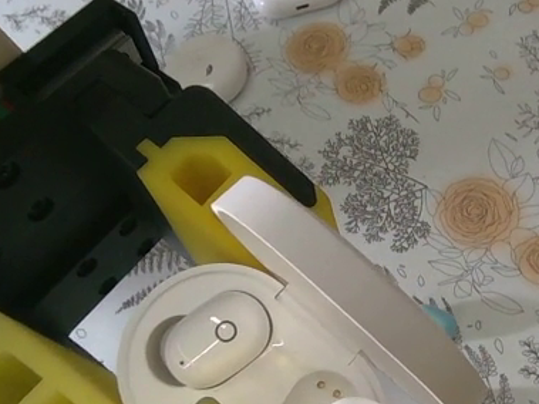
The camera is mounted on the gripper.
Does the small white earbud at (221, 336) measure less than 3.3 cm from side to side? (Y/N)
Y

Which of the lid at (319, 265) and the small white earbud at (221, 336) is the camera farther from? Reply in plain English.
The small white earbud, I'd say.

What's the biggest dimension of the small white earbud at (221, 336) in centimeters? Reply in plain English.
Around 2.2 cm, longest side.

